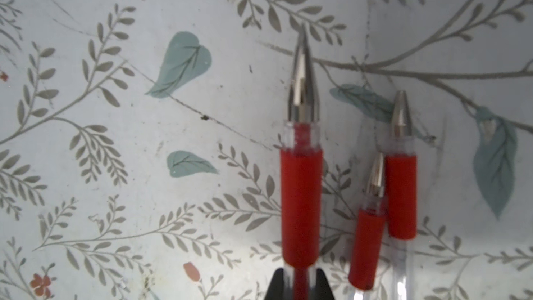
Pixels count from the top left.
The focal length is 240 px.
Which way is the red grip seen at (x=400, y=165) from the fingertips, left or right, and how far (mm)? Number only. Positive means right.
Answer: 35
Going by the picture from the wrist, should the gripper shift up or shift down to point at the red grip seen at (x=400, y=165)?
Answer: up
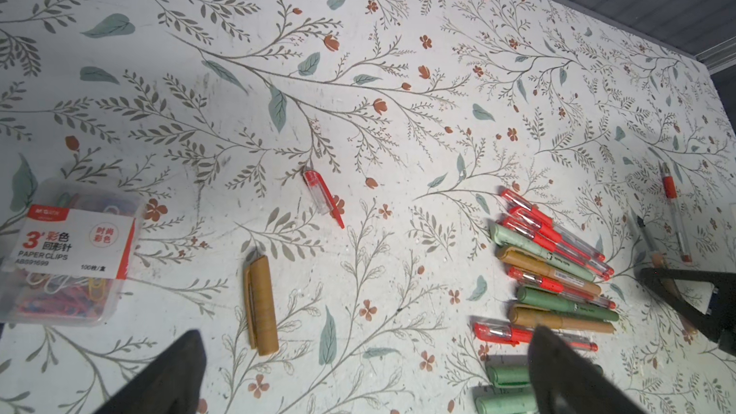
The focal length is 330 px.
Which way is the red label seen at (x=42, y=213) from the fingertips, left or right, and how far (mm)? Number only. Count right as positive.
Answer: -173
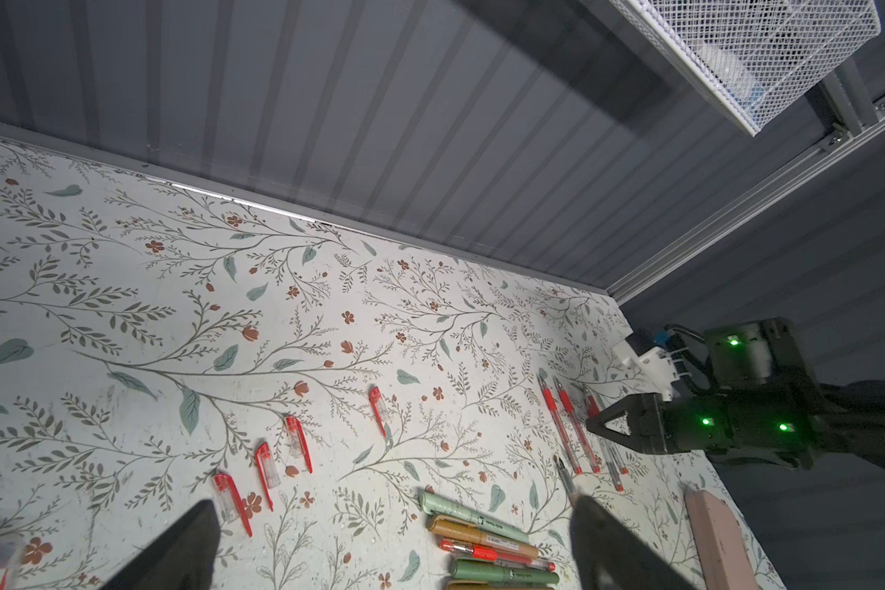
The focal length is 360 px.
Which way is the brown pen seen at (x=443, y=526) from the fingertips, left or right, and how far (mm)? Number only. Use signs: + is right.
Answer: 49
